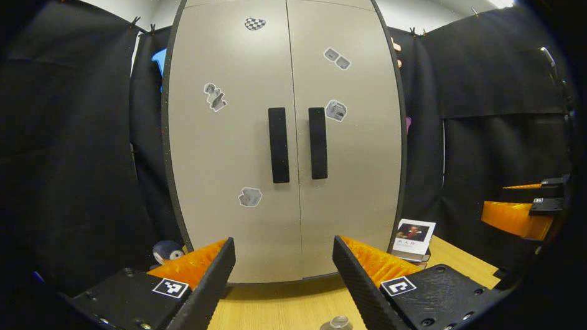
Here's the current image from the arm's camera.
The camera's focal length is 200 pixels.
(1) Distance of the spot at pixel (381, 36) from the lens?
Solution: 34 cm.
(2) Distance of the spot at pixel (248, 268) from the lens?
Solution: 40 cm.
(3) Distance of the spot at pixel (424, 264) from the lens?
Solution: 47 cm.
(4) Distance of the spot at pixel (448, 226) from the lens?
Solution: 102 cm.
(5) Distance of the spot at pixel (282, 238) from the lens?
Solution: 39 cm.
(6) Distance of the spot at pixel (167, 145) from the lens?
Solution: 32 cm.
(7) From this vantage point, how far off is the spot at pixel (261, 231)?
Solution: Around 38 cm.
